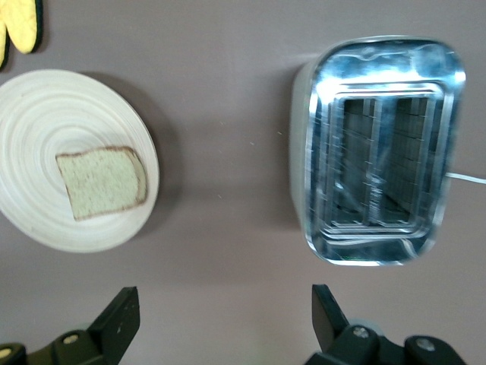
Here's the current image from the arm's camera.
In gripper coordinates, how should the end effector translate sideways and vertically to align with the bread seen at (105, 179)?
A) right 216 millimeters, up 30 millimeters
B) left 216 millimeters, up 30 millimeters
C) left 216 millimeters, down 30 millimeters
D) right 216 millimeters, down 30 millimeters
B) left 216 millimeters, up 30 millimeters
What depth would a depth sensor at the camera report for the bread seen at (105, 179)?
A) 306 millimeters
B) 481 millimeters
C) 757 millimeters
B) 481 millimeters
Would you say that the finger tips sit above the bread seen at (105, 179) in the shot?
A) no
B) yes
A) no
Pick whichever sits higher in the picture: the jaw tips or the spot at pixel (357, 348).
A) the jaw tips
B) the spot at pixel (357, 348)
A) the jaw tips
